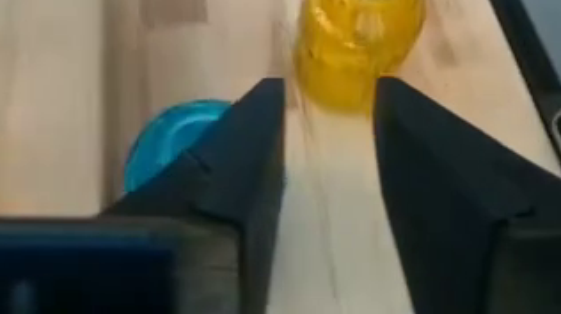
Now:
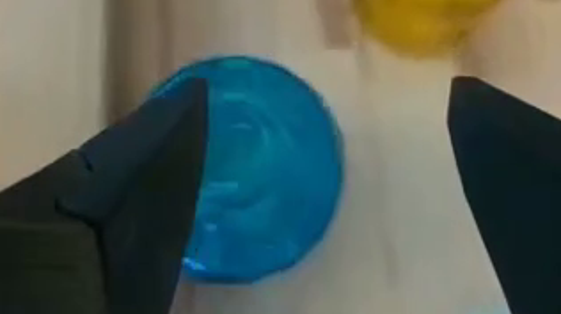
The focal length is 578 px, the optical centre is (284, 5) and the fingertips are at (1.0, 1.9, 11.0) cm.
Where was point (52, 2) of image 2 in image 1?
[60, 76]
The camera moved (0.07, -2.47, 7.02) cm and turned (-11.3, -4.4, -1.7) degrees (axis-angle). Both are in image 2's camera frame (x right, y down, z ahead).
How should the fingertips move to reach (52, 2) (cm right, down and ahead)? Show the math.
Match in image 1: (60, 76)
Lens distortion: small
Corrected for the turn = (60, 76) rotated by (11.3, 4.4, 1.7) degrees = (110, -45)
Disparity in x = 110 - 52 = 58 px
Pixels from centre = 110 - 284 = -174 px
Depth = (focal length × move right - pixels from centre × move ahead) / disparity = (578 × 0.07 - (-174) × 7.02) / 58 = (40.46 - (-1221.48)) / 58 = 1261.94 / 58 = 21.8 cm
Right of the camera = (x - centre x) × depth / focal length = (52 - 284) × 21.8 / 578 = -8.8 cm
Down from the camera = (y - centre y) × depth / focal length = (2 - 5) × 21.8 / 578 = -0.1 cm
Offset = (right, down, depth) - fingertips = (-8.8, -0.1, 21.8) - (1.0, 1.9, 11.0) = (-9.8, -2.0, 10.8) cm
Between the fingers? no
